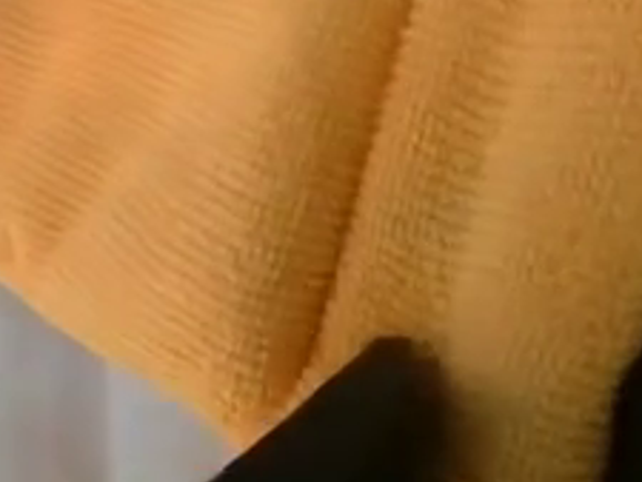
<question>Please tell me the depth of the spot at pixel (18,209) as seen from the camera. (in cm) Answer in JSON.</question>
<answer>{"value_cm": 16}</answer>
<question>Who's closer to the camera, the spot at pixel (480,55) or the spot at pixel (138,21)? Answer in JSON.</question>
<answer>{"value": "spot at pixel (480,55)"}</answer>
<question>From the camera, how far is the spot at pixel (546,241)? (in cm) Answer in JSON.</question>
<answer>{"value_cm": 9}</answer>
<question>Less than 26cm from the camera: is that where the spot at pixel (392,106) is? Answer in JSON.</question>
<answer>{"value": true}</answer>
